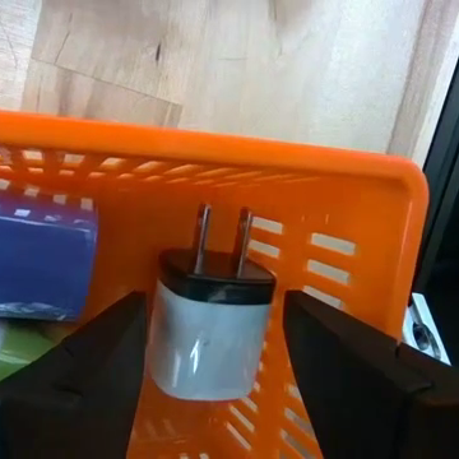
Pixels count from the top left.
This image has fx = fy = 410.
Suppose the picture is shown in a mirror. Does the orange ribbed plastic tray at column 349, row 230 then appear on the right?
Answer: no
Were the navy-and-white plug adapter exchanged with an item placed at the very middle of the picture, in which direction, left or right, would the navy-and-white plug adapter be carried?
Answer: right
If this image were projected onto a see-through screen, is the orange ribbed plastic tray at column 349, row 230 on the left or right for viewers on the projector's side?
Answer: right
If the next step is backing off from the navy-and-white plug adapter, which way, left or right in the camera image, should the gripper head?
Answer: right
